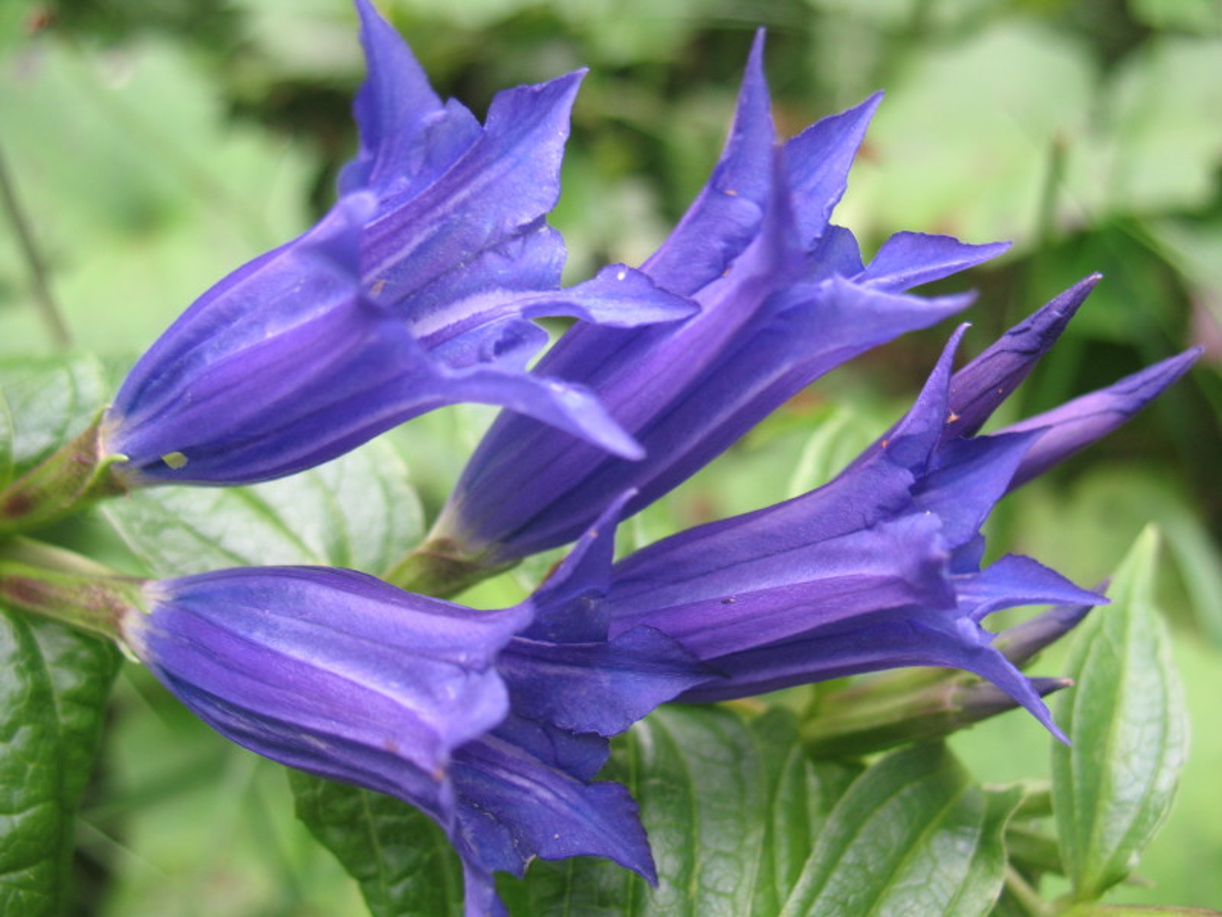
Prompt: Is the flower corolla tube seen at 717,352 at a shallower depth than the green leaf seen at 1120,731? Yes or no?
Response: Yes.

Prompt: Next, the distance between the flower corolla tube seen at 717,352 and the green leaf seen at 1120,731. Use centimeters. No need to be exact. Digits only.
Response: 5

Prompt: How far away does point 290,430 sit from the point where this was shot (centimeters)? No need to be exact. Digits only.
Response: 12

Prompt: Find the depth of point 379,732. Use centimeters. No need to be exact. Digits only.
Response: 11

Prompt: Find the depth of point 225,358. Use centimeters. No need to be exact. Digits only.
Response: 12

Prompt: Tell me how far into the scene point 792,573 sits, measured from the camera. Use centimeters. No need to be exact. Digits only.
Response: 12

